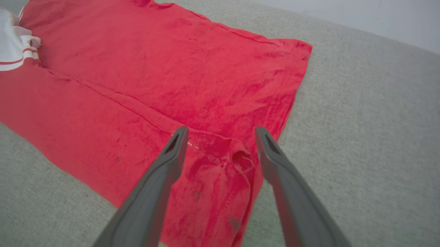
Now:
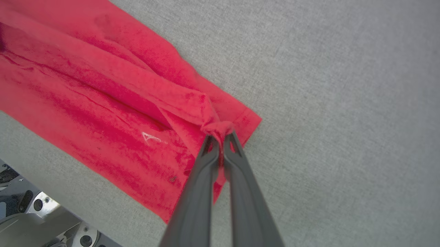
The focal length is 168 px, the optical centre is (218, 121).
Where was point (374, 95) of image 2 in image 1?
[402, 171]
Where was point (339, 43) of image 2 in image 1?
[345, 121]
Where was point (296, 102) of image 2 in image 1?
[322, 195]
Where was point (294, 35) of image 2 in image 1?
[298, 119]
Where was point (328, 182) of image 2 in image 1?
out of view
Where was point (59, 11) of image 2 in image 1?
[53, 117]
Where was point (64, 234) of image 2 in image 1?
out of view
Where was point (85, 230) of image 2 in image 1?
out of view
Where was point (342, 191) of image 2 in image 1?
out of view
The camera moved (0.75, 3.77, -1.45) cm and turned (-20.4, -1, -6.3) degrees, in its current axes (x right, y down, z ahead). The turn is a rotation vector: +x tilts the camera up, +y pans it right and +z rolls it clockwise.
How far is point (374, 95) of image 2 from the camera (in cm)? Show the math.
Match in image 1: (402, 171)
Lens distortion: too large to triangulate
Estimated depth ≈ 16.4 cm
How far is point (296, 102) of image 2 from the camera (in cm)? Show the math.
Match in image 1: (322, 195)
Lens distortion: small
Corrected for the turn = (322, 195) rotated by (20.4, 1, 6.3) degrees = (311, 141)
Shift in y = 141 - 102 = 39 px
Pixels from centre = 141 - 121 = 20 px
Depth = (focal length * move down - pixels from centre * move ahead) / shift = (168 * 3.77 - 20 * (-1.45)) / 39 = (633.36 - (-29)) / 39 = 662.36 / 39 = 17.0 cm
